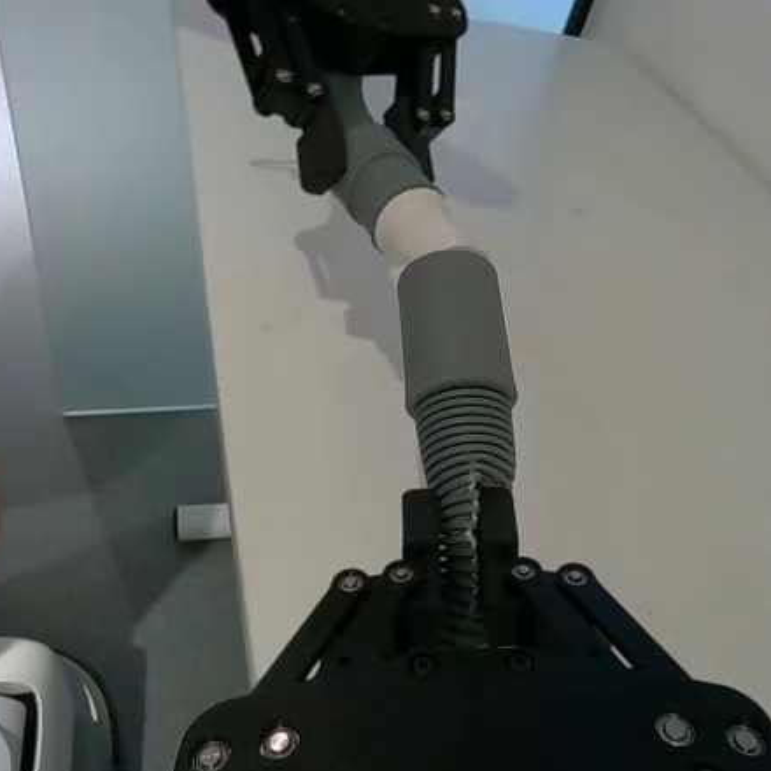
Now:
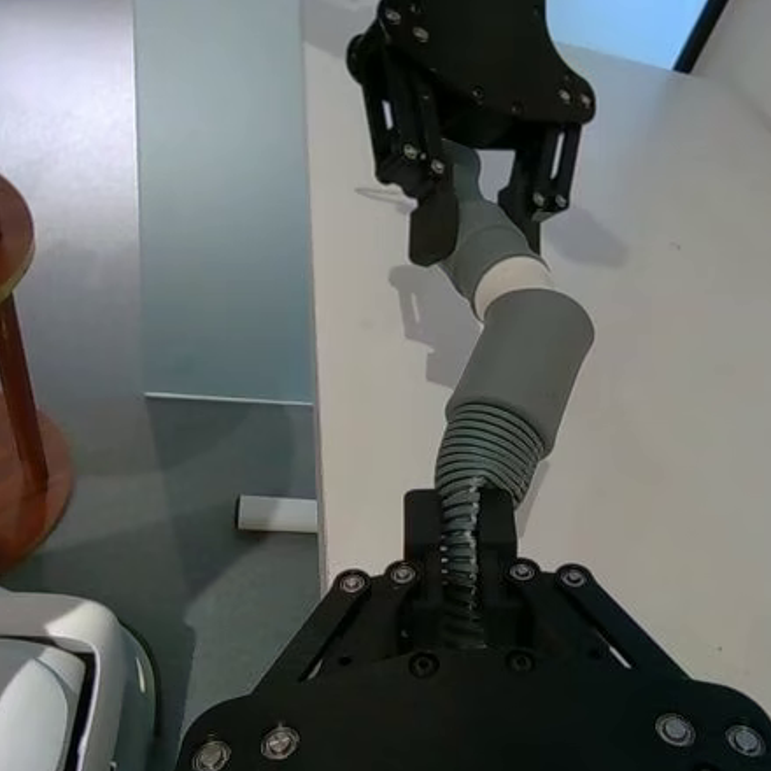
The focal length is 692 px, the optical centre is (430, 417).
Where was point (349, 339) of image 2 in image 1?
[253, 338]
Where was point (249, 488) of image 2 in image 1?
[185, 497]
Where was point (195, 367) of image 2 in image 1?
[113, 380]
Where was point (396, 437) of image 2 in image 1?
[311, 435]
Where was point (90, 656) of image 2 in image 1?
[29, 696]
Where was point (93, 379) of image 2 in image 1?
[5, 405]
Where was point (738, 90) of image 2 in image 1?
[627, 50]
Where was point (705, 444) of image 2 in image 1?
[621, 406]
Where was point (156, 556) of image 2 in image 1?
[95, 580]
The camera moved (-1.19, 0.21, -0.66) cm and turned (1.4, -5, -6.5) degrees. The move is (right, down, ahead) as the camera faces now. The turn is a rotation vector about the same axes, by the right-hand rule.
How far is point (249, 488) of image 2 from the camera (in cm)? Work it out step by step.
Match in image 1: (185, 497)
Lens distortion: small
Corrected for the turn = (185, 497) rotated by (-1.4, 5, 6.5) degrees = (242, 488)
Disparity in x = 242 - 249 = -7 px, too small to triangulate
Estimated depth: about 120.9 cm
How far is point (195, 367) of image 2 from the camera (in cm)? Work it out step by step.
Match in image 1: (113, 380)
Lens distortion: small
Corrected for the turn = (113, 380) rotated by (-1.4, 5, 6.5) degrees = (189, 367)
Disparity in x = 189 - 195 = -6 px, too small to triangulate
Estimated depth: about 127.5 cm
